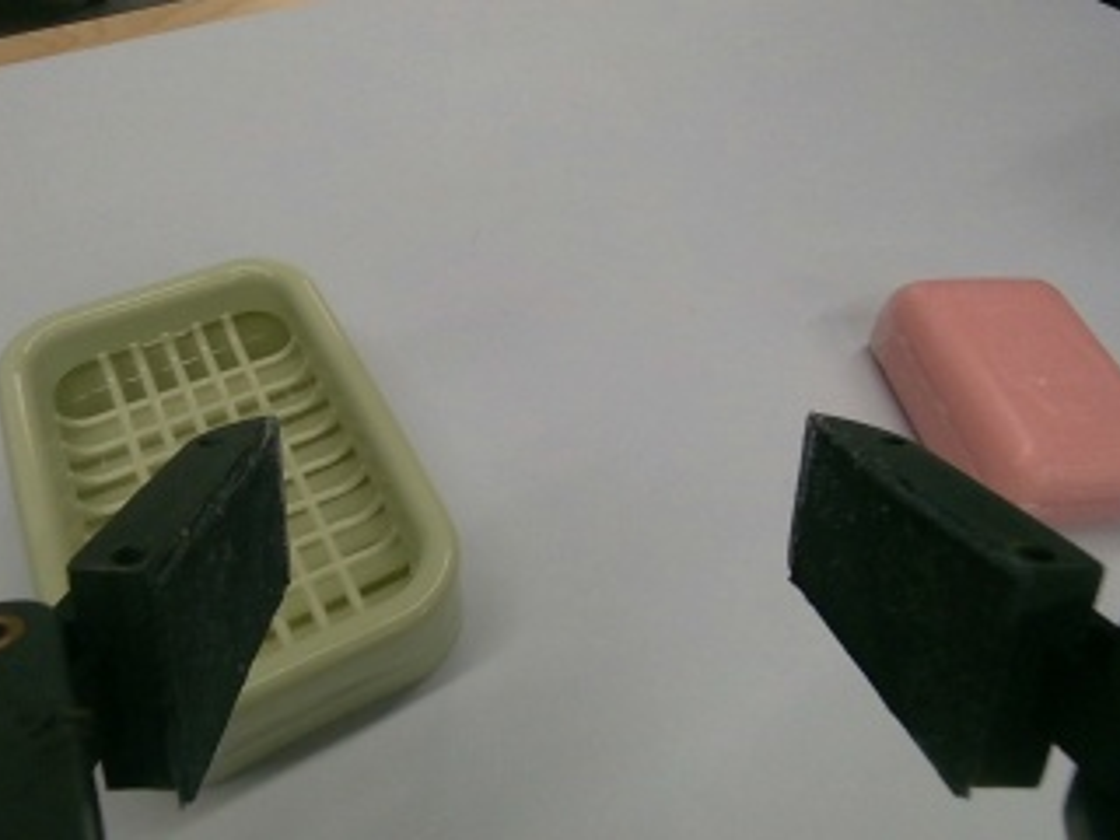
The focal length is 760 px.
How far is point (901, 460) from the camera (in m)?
0.085
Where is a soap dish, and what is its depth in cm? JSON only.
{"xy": [334, 481], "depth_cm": 19.4}
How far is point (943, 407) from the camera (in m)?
0.211
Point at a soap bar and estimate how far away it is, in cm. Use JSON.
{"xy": [1034, 397], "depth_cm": 20.3}
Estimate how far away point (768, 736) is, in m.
0.174
